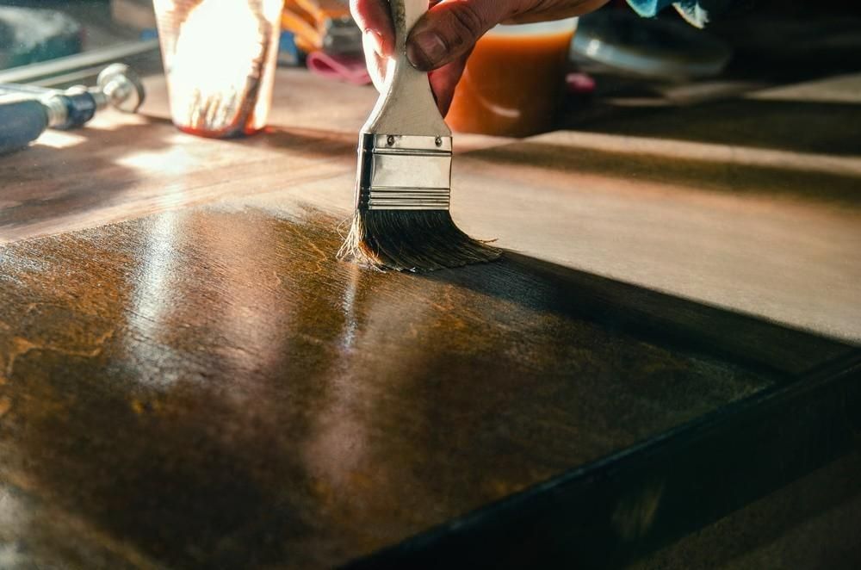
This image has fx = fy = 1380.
the metal ferrule_width (inches): 1.9
real length of the plastic cup near <513, 80> (inches): 4.5
max dimension of the brush bristle (inches): 3.2
point-to-point distance the brush bristle near <411, 241>–the plastic cup near <513, 80> (inches): 11.7
